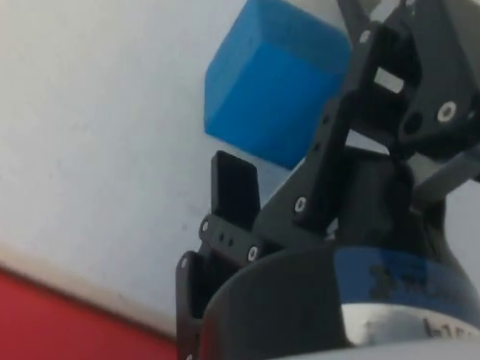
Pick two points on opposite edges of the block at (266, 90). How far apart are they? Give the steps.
True span ≈ 6.5 cm
Edges: (237, 146), (307, 13)
Apparent span = √((307 - 237)² + (146 - 13)²) = 150 px
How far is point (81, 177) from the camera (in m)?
0.328
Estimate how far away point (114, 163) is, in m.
0.321
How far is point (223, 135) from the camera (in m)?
0.244
